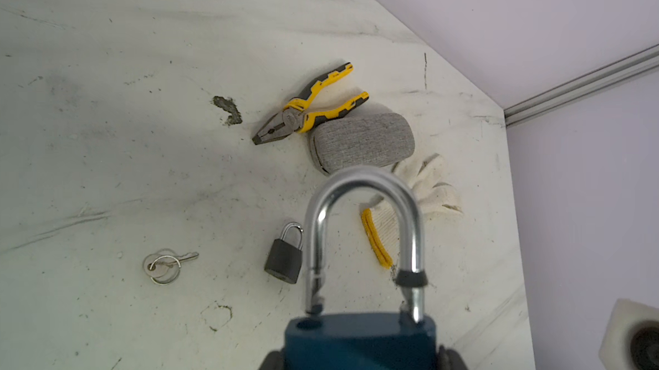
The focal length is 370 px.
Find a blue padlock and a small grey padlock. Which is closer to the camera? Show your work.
Blue padlock: at (360, 359), depth ≈ 8.6 cm
Small grey padlock: at (282, 265), depth ≈ 33.4 cm
Compare the depths: 8.6 < 33.4
Answer: blue padlock
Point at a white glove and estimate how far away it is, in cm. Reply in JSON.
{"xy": [419, 173], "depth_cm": 52.1}
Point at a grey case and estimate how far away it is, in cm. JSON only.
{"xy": [371, 138], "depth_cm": 42.7}
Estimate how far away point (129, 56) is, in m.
0.302
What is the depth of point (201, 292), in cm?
29.2
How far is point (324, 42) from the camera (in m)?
0.469
